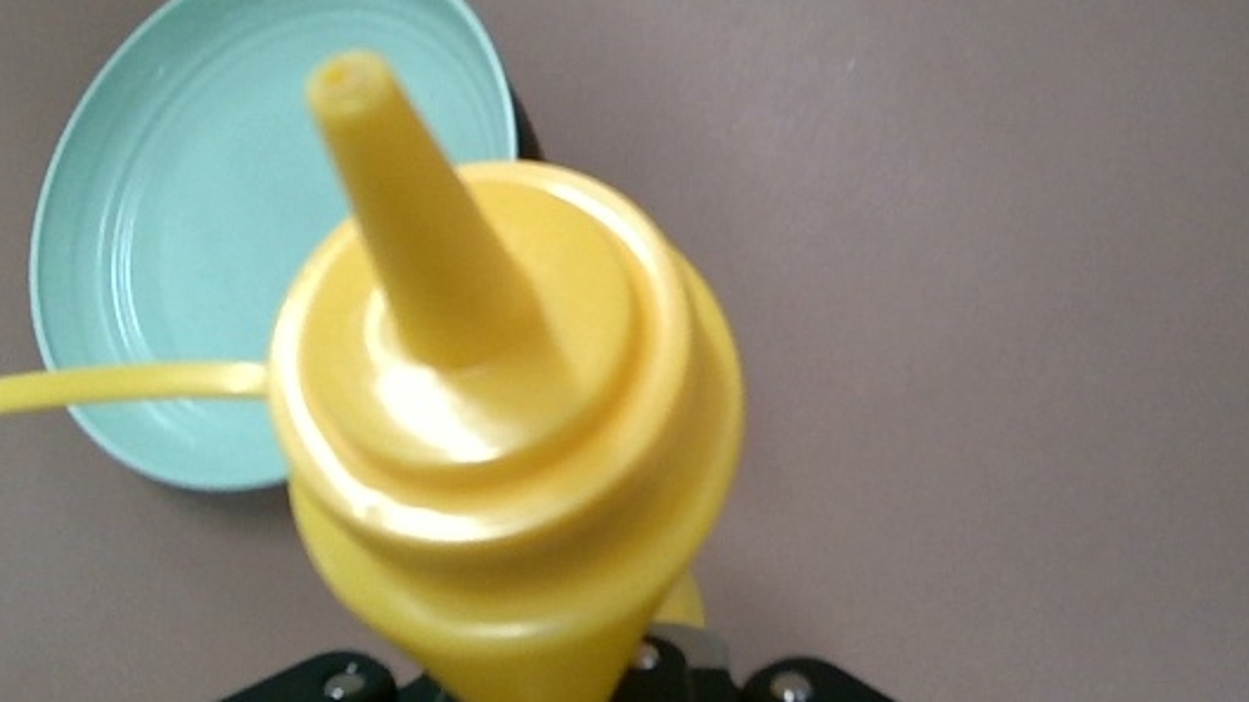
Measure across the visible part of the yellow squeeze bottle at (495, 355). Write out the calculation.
Physical size ≈ 4.5 cm
Edges: (330, 585), (613, 193)
Apparent size = √((613 - 330)² + (585 - 193)²) = 483 px
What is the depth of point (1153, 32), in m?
0.276
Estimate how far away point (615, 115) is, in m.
0.319
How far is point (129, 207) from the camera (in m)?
0.356
